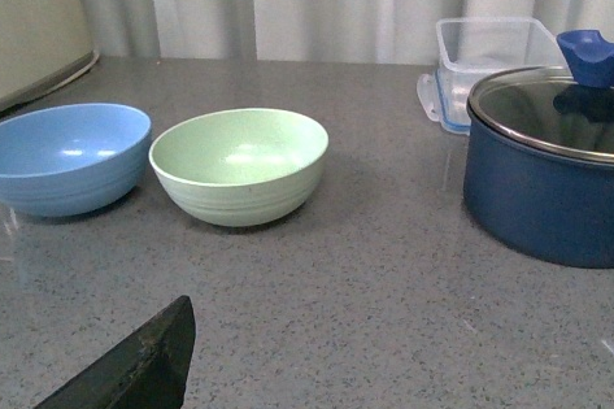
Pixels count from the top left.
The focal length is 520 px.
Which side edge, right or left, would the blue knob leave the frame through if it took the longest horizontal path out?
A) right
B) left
B) left
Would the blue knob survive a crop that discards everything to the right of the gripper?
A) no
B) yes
A) no
